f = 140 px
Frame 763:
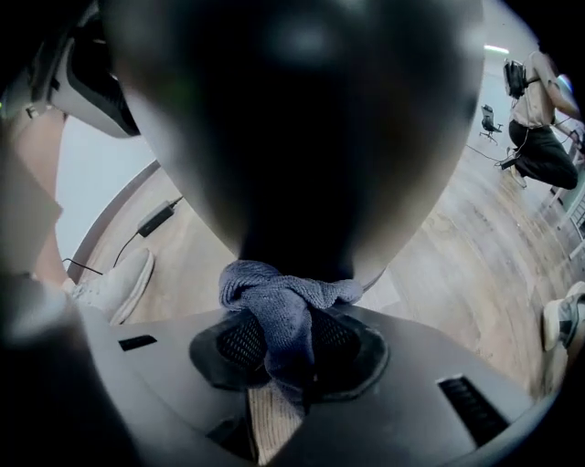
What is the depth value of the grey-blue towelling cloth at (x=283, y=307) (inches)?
approx. 2.8 inches

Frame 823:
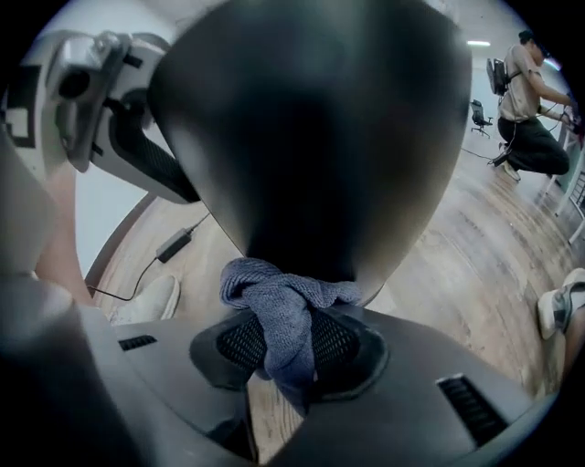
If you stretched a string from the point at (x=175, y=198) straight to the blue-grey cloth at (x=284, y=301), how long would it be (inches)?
approx. 4.2 inches

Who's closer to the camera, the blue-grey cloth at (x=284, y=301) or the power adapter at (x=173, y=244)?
the blue-grey cloth

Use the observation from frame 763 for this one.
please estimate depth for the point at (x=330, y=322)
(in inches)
approx. 2.7 inches

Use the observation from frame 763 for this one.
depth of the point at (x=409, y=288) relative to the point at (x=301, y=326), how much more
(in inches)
approx. 2.0 inches

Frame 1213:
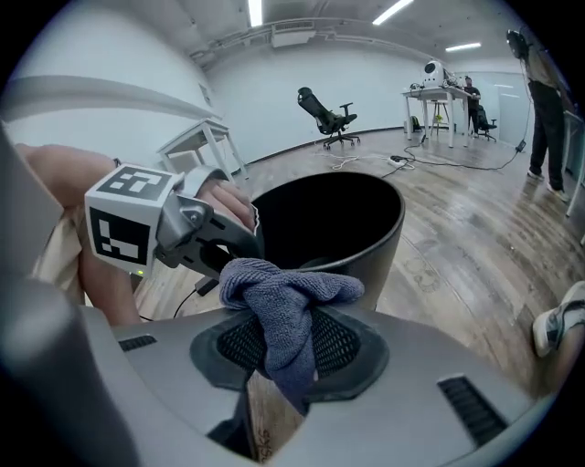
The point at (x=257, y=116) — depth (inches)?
approx. 102.8 inches

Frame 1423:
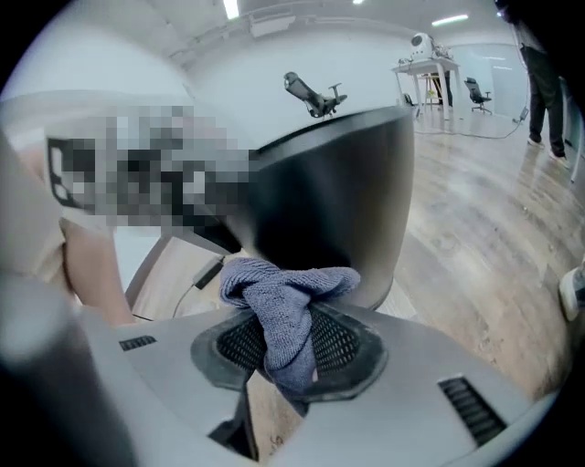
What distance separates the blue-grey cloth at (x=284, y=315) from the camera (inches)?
approx. 3.1 inches

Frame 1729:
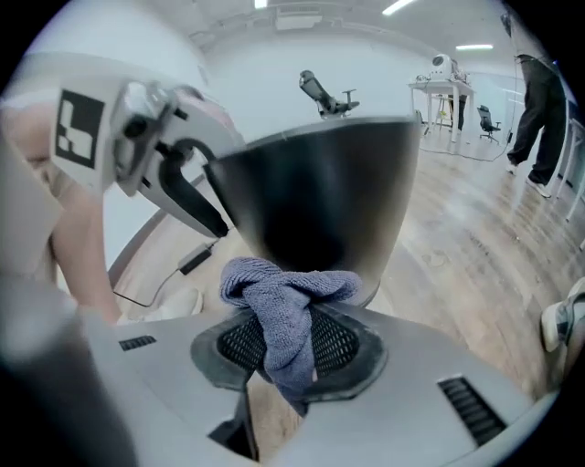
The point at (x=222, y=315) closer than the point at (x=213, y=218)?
yes

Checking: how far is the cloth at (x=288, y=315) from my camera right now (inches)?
approx. 2.9 inches

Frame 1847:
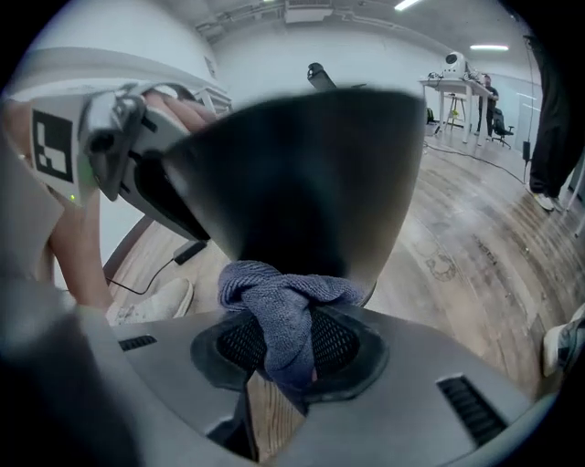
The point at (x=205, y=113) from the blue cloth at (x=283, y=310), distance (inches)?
approx. 6.6 inches

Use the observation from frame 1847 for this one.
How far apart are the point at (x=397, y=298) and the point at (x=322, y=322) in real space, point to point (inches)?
approx. 7.6 inches

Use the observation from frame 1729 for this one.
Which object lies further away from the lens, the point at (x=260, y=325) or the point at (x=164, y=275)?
the point at (x=164, y=275)

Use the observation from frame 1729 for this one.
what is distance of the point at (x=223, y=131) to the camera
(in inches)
approx. 3.4 inches

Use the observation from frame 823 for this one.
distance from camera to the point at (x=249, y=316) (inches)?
approx. 2.8 inches

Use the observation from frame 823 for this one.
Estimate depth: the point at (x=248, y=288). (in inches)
approx. 3.0 inches

